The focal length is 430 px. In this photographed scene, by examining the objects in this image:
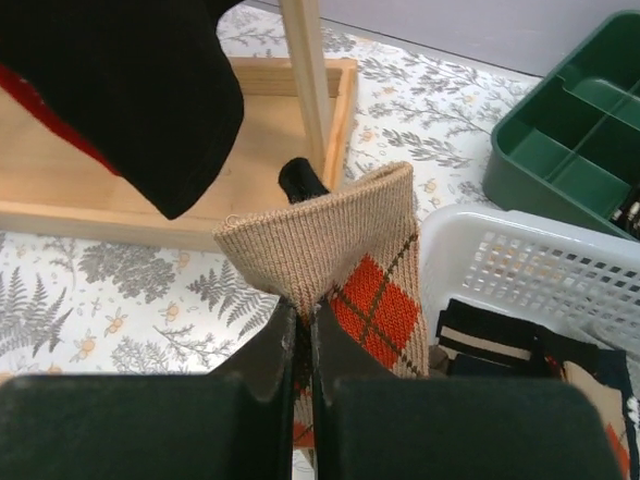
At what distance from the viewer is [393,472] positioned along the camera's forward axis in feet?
0.097

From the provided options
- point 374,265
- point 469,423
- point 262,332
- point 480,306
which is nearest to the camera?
point 469,423

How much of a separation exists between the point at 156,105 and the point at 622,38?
482mm

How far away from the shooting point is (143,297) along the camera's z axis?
0.448 metres

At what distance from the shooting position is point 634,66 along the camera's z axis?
46.6 centimetres

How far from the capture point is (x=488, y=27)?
1.724 ft

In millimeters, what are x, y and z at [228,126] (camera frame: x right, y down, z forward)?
(-60, -74, 280)

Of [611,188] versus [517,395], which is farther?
[611,188]

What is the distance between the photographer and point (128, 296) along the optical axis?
45.1cm

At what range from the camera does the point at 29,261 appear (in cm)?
48.0

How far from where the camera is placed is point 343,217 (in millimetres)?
122

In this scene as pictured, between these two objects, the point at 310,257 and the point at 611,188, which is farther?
the point at 611,188

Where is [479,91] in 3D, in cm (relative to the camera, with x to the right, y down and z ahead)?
(19.4, -18.0, 52.5)

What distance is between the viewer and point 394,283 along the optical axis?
144 millimetres

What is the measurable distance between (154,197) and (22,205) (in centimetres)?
29.2

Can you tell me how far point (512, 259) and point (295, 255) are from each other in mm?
288

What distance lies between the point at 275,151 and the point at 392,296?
391mm
